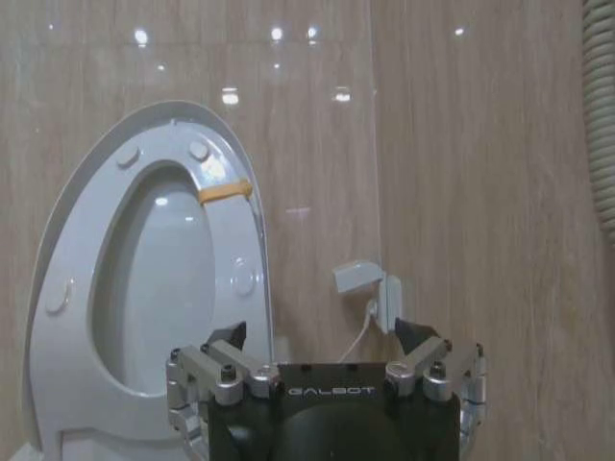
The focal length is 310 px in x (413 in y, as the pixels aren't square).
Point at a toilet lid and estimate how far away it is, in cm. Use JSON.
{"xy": [152, 258], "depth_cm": 57.9}
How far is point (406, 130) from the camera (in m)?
0.69
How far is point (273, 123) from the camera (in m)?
0.88
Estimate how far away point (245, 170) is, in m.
0.58
